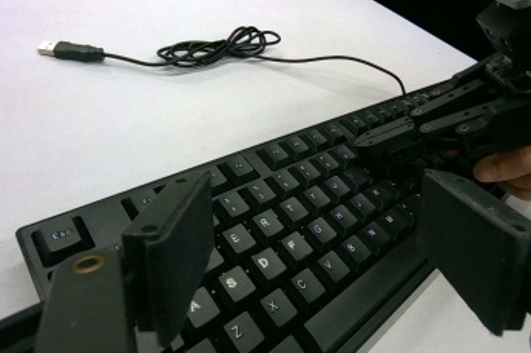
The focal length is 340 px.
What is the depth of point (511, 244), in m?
0.066
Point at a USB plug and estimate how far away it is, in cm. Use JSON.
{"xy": [64, 50], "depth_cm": 26.1}
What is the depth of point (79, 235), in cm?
14.7
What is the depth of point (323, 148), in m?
0.239
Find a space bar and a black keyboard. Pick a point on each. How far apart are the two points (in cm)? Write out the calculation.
Space bar: pixel (332, 326), depth ≈ 15.1 cm
Black keyboard: pixel (318, 264), depth ≈ 17.0 cm
Offset across the image ≈ 2.3 cm
Depth offset = 17.0 - 15.1 = 1.9 cm
Straight-line distance = √(offset across the image² + depth offset²) = √(2.3² + 1.9²) = 3.0 cm
